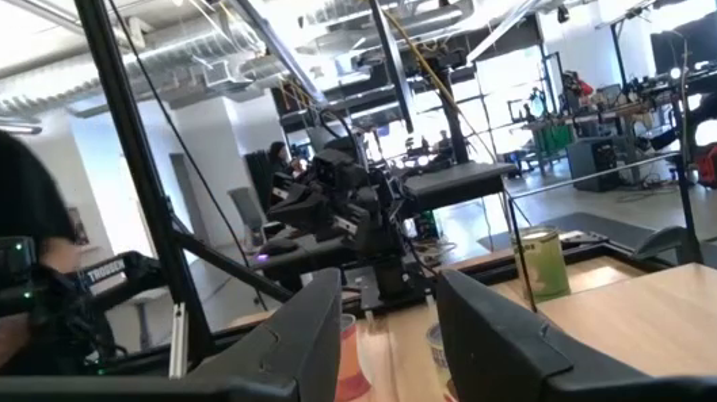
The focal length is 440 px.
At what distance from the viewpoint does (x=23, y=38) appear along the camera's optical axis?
360.0 cm

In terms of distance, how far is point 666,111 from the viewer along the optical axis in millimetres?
3957

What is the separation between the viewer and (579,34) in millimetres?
4780

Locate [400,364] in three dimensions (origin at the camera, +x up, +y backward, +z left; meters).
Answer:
(-0.207, -0.552, -0.053)

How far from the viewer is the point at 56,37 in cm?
372.3

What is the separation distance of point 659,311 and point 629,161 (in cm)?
449.9

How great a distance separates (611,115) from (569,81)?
2.303ft

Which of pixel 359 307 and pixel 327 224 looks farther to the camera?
pixel 359 307

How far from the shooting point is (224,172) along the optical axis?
489.9cm

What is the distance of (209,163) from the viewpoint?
4875 millimetres

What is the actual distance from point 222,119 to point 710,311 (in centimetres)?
493.5

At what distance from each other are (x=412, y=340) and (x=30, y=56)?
465.2cm

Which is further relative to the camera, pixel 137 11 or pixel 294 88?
pixel 294 88

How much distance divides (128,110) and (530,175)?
4.76 metres

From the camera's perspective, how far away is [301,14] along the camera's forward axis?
4238 mm

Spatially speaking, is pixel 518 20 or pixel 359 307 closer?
pixel 359 307

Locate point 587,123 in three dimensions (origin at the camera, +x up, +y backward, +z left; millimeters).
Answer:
(788, -4519, -2338)

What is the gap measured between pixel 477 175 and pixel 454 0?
4.32m

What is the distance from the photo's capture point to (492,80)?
483.6 centimetres

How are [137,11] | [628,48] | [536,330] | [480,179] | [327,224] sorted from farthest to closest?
[628,48], [137,11], [480,179], [327,224], [536,330]

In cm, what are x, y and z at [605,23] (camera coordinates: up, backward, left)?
(187.7, -468.6, -260.8)

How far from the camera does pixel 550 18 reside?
482.7 centimetres

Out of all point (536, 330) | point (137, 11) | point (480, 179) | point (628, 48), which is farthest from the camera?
point (628, 48)
